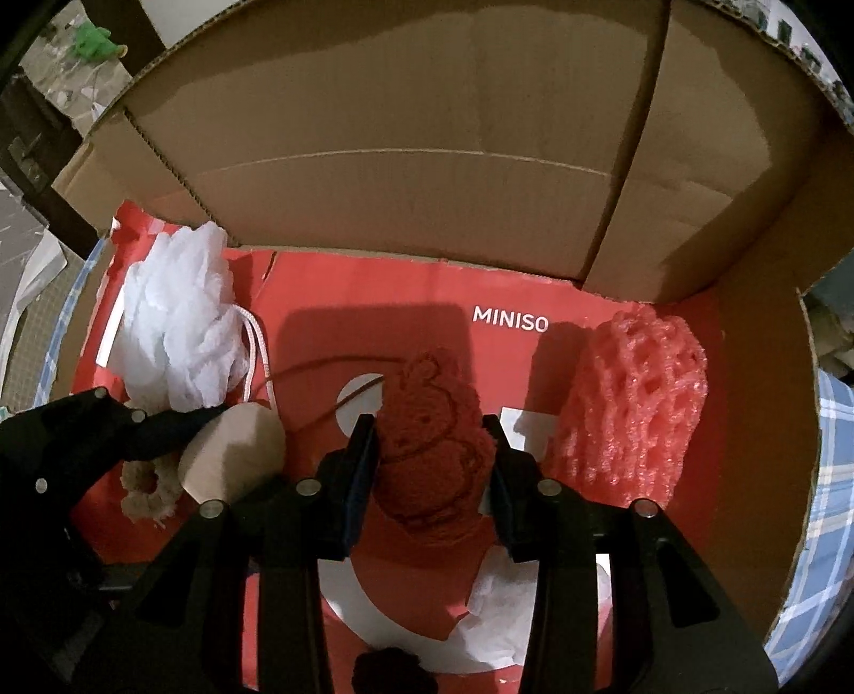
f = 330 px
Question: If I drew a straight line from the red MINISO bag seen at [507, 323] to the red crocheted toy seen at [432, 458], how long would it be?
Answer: 0.079m

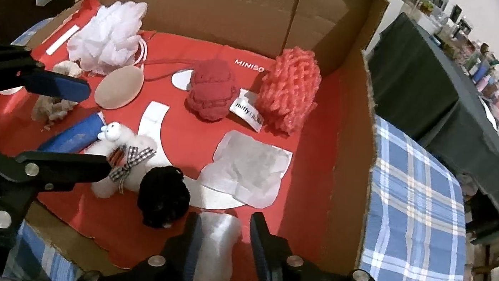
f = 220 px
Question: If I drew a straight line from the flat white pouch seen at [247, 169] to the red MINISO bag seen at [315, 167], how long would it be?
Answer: 0.056m

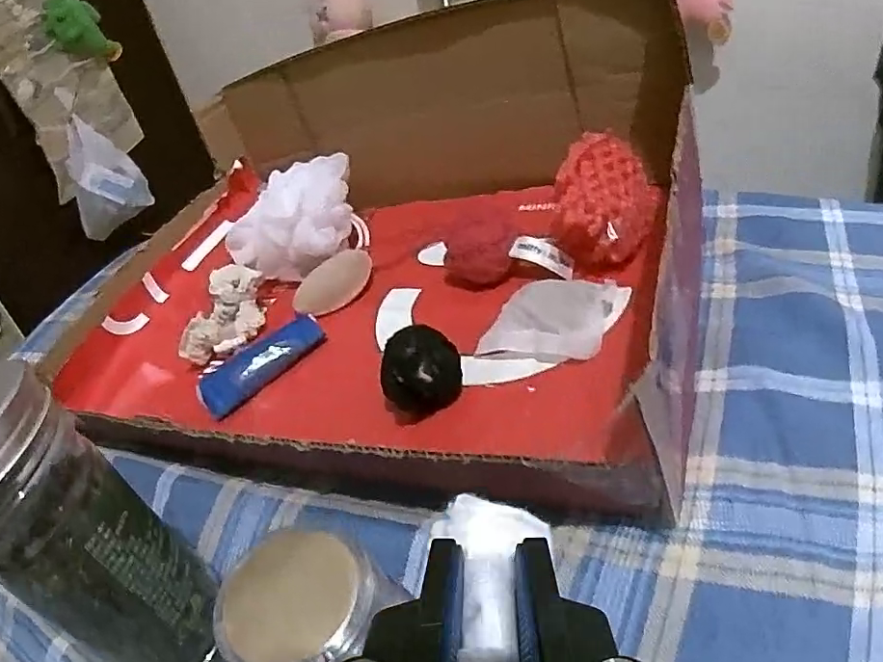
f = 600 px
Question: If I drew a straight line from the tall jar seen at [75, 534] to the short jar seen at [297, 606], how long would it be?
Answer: 0.082m

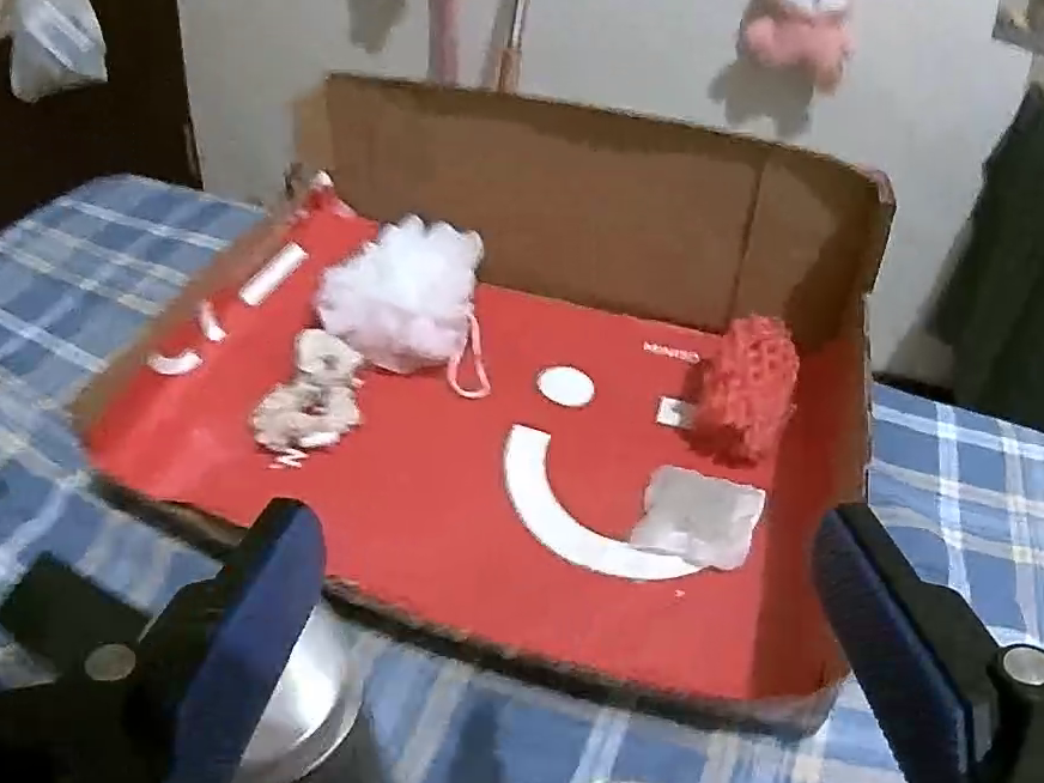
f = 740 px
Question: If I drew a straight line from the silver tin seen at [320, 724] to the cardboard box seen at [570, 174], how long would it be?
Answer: 0.350m

